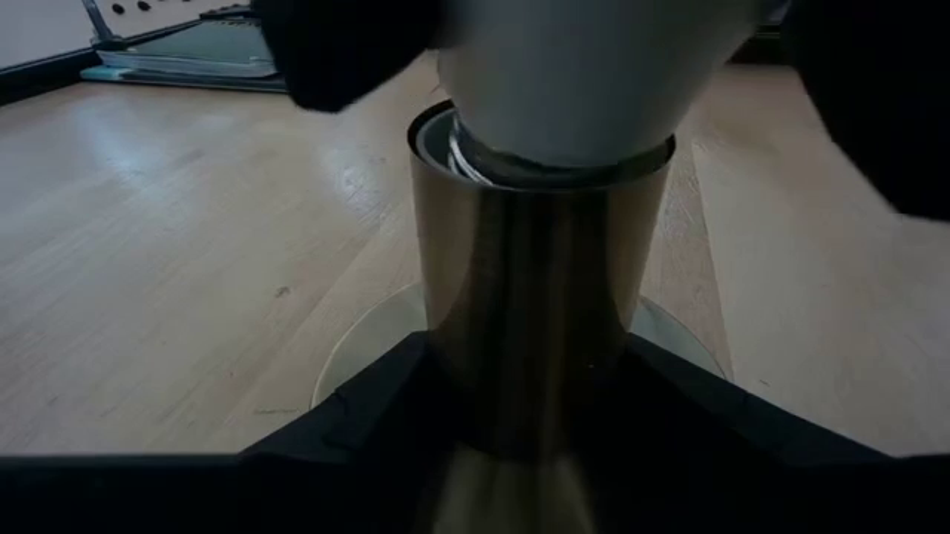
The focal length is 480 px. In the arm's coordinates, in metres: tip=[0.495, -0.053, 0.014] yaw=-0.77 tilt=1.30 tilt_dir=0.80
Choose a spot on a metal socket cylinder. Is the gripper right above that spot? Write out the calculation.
Metal socket cylinder: at (535, 282)
Spot straight below the gripper: (517, 417)
Offset right in the image ~ -0.002 m
Offset up in the image ~ -0.021 m, after correcting for the viewing angle (in raw pixels, the point is above the landing spot)
Image right, in the arm's axes = (cos(yaw), sin(yaw)) = (cos(-0.77), sin(-0.77)) = (0.718, -0.696)
Image up, in the arm's axes = (-sin(yaw), cos(yaw)) = (0.696, 0.718)
Move = offset right * image right + offset up * image up = -0.002 * (0.718, -0.696) + (-0.021) * (0.696, 0.718) = (-0.016, -0.014) m
New position = tip + move = (0.495, -0.053) + (-0.016, -0.014) = (0.479, -0.067) m
Distance to move = sqrt((-0.016)**2 + (-0.014)**2) = 0.021 m
Lined up (within 0.02 m)? 0.021 >= 0.02, so no
